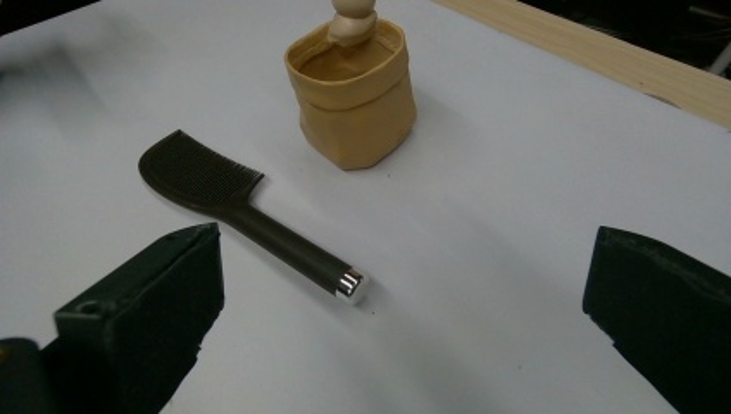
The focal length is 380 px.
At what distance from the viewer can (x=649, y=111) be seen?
0.923 ft

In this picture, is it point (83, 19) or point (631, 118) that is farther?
point (83, 19)

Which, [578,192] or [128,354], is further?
[578,192]

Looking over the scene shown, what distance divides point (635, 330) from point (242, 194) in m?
0.231

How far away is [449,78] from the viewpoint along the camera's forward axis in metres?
0.323

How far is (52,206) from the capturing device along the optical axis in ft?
0.918

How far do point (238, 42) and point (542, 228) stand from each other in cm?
34.2

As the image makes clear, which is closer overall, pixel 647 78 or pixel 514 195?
pixel 514 195

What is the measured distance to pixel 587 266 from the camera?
21.5cm

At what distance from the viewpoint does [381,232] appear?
24.1cm

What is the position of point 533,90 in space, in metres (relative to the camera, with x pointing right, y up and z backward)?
(0.138, 0.095, -0.306)

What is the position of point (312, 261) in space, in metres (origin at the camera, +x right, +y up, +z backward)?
(-0.030, -0.031, -0.214)

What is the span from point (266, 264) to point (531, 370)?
160 mm

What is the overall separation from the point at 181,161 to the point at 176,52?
17.1 centimetres

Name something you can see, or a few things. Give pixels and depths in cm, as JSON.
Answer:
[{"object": "comb", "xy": [233, 202], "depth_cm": 25.1}, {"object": "holder", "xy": [352, 90], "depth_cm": 21.6}]

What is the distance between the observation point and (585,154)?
0.865ft

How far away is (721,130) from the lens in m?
0.266

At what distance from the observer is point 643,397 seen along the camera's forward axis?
17.6cm
